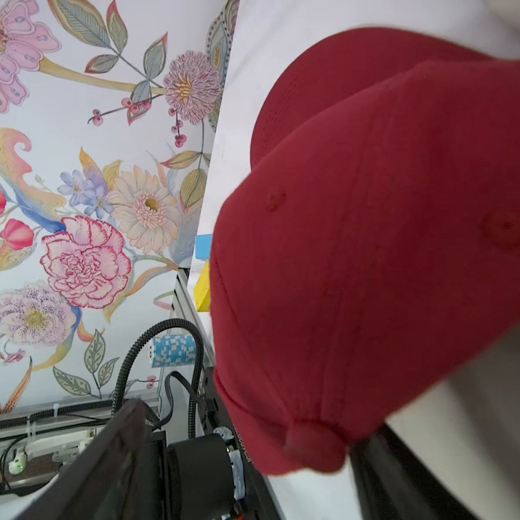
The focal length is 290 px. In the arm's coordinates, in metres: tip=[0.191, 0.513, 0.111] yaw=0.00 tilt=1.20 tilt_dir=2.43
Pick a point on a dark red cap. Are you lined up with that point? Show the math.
Dark red cap: pixel (453, 175)
Where the gripper would land if lowered vertically: (423, 387)
Offset right in the image ≈ 0.058 m
Offset up in the image ≈ 0.060 m
Image right, in the arm's axes = (cos(yaw), sin(yaw)) = (cos(0.00), sin(0.00)) = (1.000, 0.000)
Image up, in the arm's axes = (-sin(yaw), cos(yaw)) = (0.000, 1.000)
Move = offset right * image right + offset up * image up = 0.058 * (1.000, 0.000) + 0.060 * (0.000, 1.000) = (0.058, 0.060) m
New position = tip + move = (0.191, 0.513) + (0.058, 0.060) = (0.249, 0.573) m
Distance to move = sqrt(0.058^2 + 0.060^2) = 0.083 m
Lined up (within 0.02 m)? 0.083 >= 0.02, so no
